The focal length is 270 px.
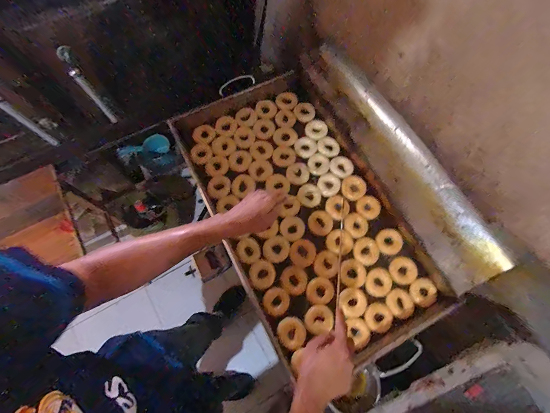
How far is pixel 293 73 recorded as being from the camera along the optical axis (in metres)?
0.930

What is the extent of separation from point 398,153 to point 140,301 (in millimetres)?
913

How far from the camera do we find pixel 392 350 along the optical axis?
64.3 centimetres

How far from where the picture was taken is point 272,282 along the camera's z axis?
30.00 inches

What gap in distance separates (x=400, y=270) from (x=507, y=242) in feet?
0.842

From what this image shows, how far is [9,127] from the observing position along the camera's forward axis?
29.36 inches

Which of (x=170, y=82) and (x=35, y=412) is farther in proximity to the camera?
(x=170, y=82)

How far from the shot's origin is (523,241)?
0.625 m

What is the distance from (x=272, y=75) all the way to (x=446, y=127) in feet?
1.870

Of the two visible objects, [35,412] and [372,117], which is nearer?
[35,412]

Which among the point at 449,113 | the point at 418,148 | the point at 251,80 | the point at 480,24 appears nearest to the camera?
the point at 480,24

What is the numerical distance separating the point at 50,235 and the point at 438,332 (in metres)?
1.325

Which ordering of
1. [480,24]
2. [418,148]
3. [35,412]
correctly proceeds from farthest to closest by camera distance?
[418,148], [480,24], [35,412]

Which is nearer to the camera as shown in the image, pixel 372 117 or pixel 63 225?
pixel 372 117

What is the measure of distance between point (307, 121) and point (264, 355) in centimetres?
72.7

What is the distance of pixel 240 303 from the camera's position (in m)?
0.743

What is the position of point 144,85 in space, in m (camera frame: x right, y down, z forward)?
(-0.374, -0.345, 0.772)

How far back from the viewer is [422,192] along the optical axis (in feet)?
2.509

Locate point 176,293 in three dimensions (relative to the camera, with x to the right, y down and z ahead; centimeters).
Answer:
(-32.6, 28.6, 89.1)

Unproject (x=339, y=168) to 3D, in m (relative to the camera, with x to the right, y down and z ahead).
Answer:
(0.210, -0.122, 0.875)

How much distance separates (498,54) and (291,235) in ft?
2.018

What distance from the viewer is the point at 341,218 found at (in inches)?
32.21

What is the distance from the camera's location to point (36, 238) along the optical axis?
3.265 feet
